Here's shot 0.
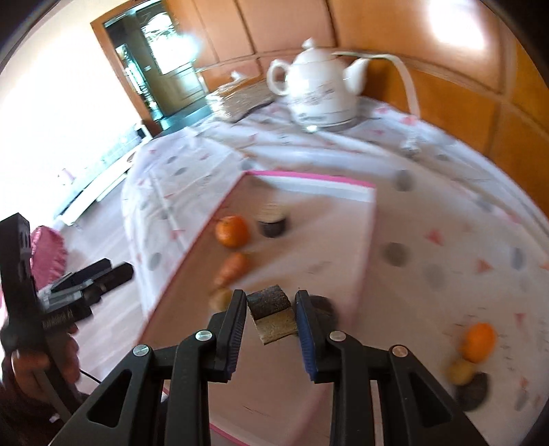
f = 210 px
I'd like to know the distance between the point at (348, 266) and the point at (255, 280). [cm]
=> roughly 10.1 cm
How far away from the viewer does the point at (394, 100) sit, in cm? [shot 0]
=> Roughly 32.2 cm.
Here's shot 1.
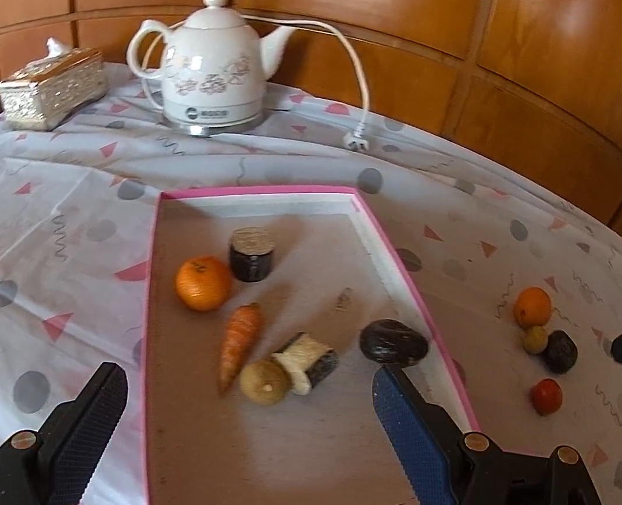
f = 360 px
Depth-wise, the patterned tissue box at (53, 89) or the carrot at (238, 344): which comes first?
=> The carrot is the nearer one.
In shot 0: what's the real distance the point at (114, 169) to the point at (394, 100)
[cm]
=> I get 248.4 cm.
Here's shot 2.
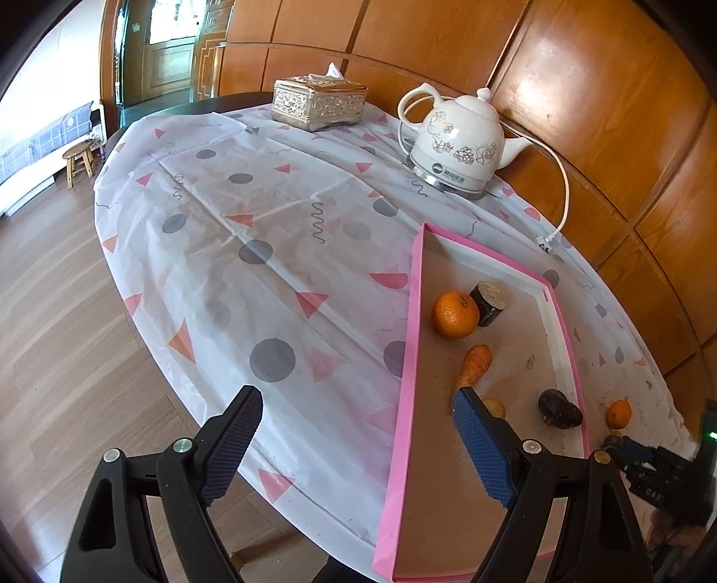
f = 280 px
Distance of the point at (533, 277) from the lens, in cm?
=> Close to 28.9 cm.
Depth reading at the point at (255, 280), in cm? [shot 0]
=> The camera is 23.0 cm from the point at (255, 280).
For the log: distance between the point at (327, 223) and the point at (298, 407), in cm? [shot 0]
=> 20.4 cm or so.
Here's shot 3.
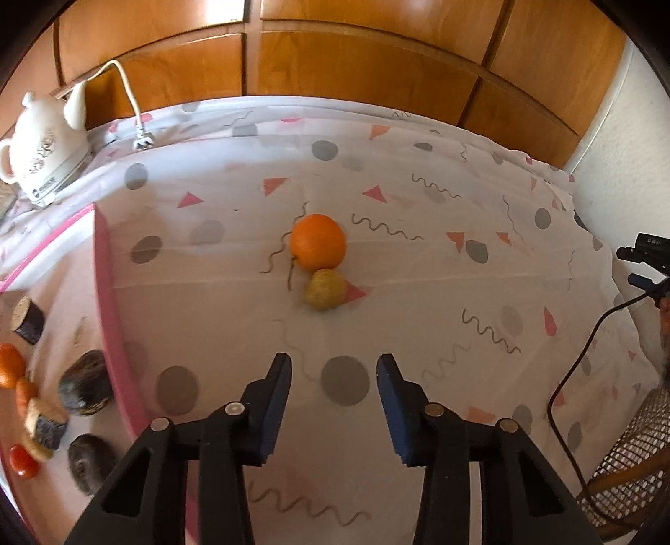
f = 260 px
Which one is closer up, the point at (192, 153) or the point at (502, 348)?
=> The nearer one is the point at (502, 348).
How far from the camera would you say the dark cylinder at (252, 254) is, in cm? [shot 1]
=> Somewhere near 25.9 cm.
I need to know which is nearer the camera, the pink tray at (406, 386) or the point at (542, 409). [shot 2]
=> The pink tray at (406, 386), it seems.
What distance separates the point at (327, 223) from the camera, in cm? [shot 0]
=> 24.8 cm or so.
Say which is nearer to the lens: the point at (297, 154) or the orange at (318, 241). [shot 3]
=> The closer one is the orange at (318, 241).
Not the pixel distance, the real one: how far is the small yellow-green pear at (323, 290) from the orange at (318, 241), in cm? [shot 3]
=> I'd say 3.2 cm.
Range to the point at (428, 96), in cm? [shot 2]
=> Somewhere near 43.1 cm.
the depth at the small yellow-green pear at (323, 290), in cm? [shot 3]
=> The depth is 16.0 cm.
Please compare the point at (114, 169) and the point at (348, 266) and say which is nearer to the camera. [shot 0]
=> The point at (348, 266) is closer.
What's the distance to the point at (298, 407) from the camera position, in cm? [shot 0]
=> Looks like 14.2 cm.
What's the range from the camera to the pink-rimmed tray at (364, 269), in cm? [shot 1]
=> The pink-rimmed tray at (364, 269) sits about 30.9 cm away.
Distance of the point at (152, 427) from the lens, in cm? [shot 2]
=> Maybe 52.1 cm.
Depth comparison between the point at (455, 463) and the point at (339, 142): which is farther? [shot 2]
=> I'd go with the point at (339, 142).
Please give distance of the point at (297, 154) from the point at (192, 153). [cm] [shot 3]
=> It comes to 12.2 cm.
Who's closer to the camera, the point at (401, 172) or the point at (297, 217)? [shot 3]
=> It's the point at (297, 217).
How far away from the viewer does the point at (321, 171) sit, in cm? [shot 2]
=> Estimated at 33.6 cm.
